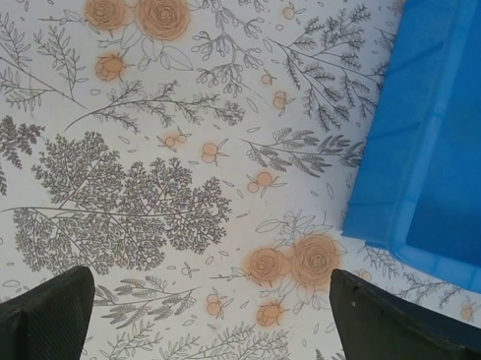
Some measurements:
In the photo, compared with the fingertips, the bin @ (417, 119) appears higher.
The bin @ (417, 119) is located 19.2cm from the end effector's fingertips.
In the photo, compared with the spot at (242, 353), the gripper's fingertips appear higher.
